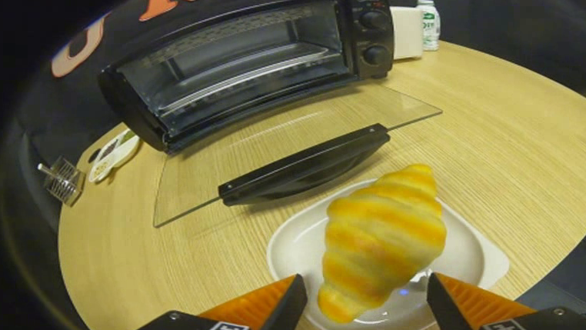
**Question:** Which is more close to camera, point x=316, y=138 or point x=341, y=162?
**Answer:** Point x=341, y=162

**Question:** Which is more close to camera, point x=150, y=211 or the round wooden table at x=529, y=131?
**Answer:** The round wooden table at x=529, y=131

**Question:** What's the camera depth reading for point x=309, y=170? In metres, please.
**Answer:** 0.209 m

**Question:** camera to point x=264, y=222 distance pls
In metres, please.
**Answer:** 0.207 m

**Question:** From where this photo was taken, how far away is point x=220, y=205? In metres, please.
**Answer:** 0.237 m

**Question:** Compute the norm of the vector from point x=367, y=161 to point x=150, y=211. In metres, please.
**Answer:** 0.266 m

